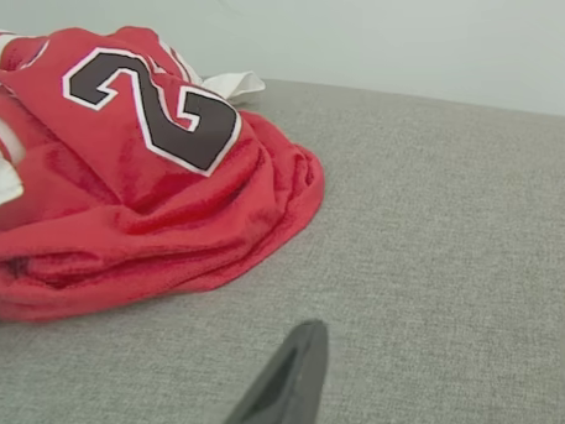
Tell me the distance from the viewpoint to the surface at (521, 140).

369 mm

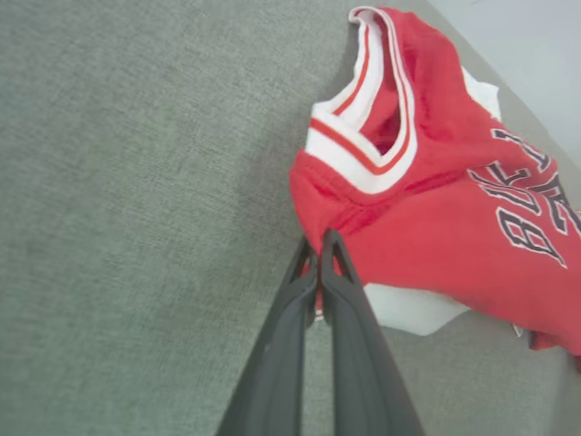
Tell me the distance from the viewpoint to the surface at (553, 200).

218 mm

